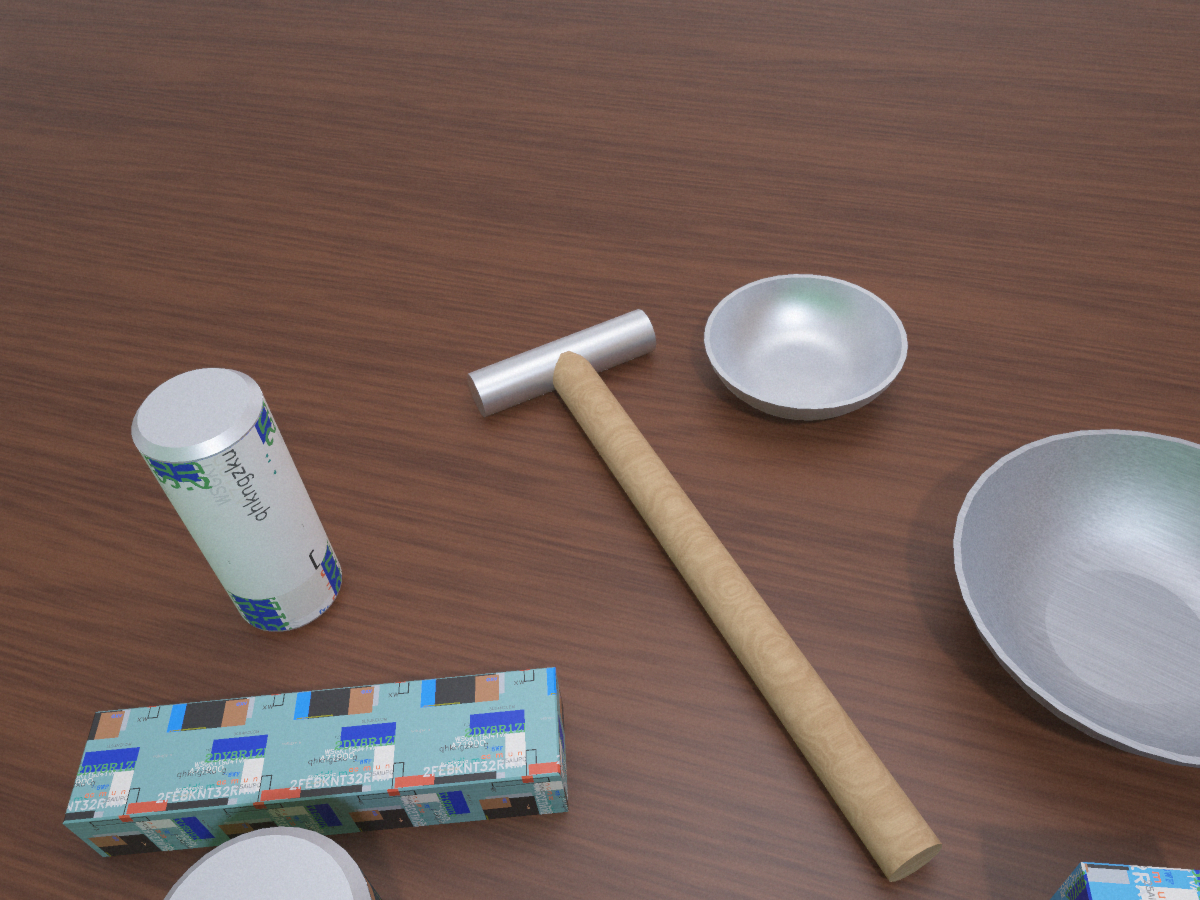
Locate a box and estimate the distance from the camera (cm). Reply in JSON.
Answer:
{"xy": [322, 762], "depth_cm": 40.1}

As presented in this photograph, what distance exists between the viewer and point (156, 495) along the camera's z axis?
55.4 cm

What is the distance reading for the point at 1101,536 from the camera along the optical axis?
18.99 inches

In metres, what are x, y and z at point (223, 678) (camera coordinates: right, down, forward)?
(-0.179, 0.109, 0.474)

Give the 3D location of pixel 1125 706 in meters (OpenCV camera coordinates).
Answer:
(0.226, 0.110, 0.429)

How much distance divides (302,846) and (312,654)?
193mm

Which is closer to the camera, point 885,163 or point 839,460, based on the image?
point 839,460

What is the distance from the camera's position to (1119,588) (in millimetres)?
468

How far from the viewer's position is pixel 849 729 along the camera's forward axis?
41.0cm

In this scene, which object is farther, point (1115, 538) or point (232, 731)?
point (1115, 538)

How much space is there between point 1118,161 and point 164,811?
2.330ft

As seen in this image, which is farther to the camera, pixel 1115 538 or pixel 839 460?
pixel 839 460

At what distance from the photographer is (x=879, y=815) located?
1.265ft

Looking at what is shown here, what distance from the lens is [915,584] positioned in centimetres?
48.2

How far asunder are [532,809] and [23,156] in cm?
70.9

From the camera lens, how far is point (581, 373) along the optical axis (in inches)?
22.03

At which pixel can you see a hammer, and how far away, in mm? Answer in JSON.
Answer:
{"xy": [716, 581], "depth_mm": 462}

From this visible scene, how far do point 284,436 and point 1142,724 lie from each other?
1.504 ft

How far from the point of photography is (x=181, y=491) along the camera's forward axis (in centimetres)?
40.6
